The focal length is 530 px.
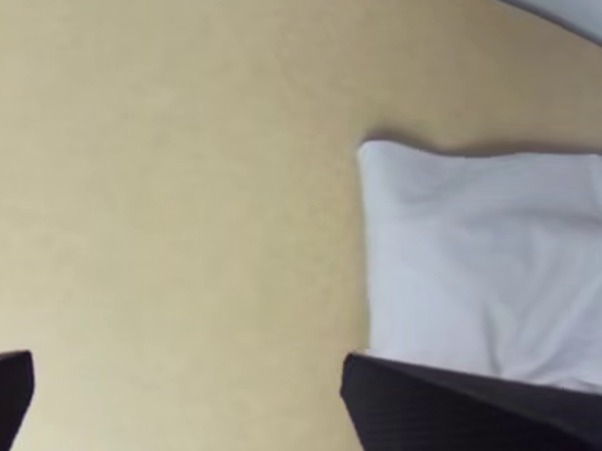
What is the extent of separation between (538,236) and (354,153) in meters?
0.154

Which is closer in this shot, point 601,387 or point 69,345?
point 69,345

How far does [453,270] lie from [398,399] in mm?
282

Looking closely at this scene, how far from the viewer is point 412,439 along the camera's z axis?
0.276 ft

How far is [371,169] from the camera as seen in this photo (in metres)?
0.364

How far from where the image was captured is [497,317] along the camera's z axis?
0.363 meters

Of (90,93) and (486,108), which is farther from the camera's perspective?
(486,108)

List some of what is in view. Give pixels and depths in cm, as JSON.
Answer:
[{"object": "t-shirt", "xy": [503, 256], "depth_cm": 36.1}]

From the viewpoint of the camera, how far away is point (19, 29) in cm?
34.4

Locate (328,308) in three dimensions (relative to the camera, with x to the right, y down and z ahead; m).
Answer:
(0.020, 0.057, 0.362)

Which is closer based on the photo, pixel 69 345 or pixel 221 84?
pixel 69 345

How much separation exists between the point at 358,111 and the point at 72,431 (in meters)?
0.307

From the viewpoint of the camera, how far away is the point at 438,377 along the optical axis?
0.271 feet

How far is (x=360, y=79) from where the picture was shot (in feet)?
1.297

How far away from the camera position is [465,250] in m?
0.357

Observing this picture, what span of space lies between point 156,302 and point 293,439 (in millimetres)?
134

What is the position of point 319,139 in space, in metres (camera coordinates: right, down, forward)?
(0.014, -0.062, 0.380)

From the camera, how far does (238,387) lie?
1.115 ft
